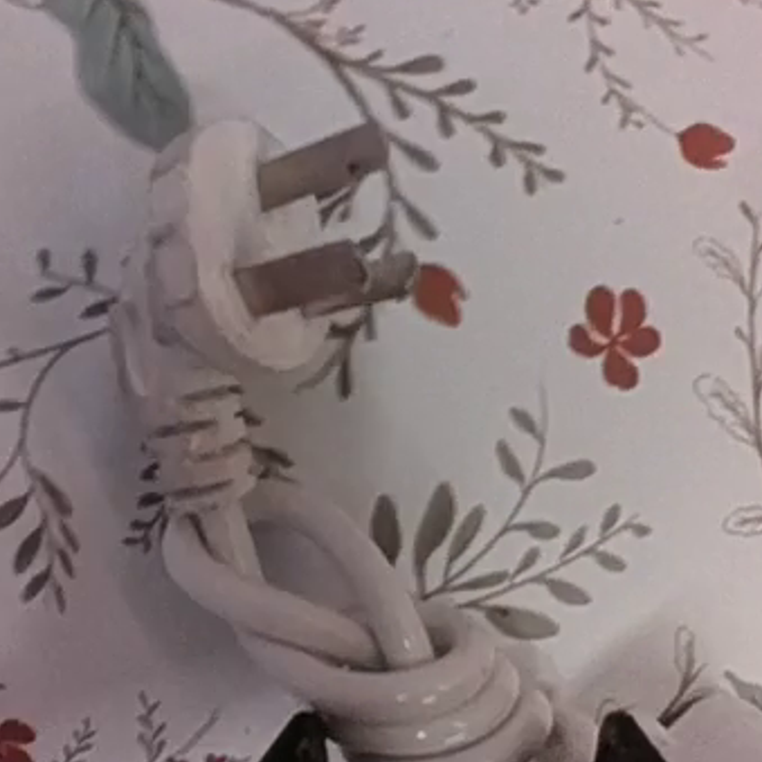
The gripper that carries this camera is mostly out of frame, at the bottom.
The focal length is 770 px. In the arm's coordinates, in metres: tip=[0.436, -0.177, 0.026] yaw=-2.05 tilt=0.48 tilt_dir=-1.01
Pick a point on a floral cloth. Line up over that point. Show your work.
Floral cloth: at (650, 432)
Where the gripper would land: (463, 751)
Error right in the picture ≈ 0.040 m
Error up in the picture ≈ 0.039 m
Picture right, in the arm's axes = (cos(yaw), sin(yaw)) = (cos(-2.05), sin(-2.05)) = (-0.461, -0.887)
Picture up, in the arm's axes = (-sin(yaw), cos(yaw)) = (0.887, -0.461)
Move = error right * picture right + error up * picture up = 0.040 * (-0.461, -0.887) + 0.039 * (0.887, -0.461) = (0.016, -0.053) m
Goal = tip + move = (0.436, -0.177) + (0.016, -0.053) = (0.452, -0.230) m
Distance to move = sqrt(0.016^2 + (-0.053)^2) = 0.055 m
Lined up before the move (within 0.02 m)? 0.055 >= 0.02, so no
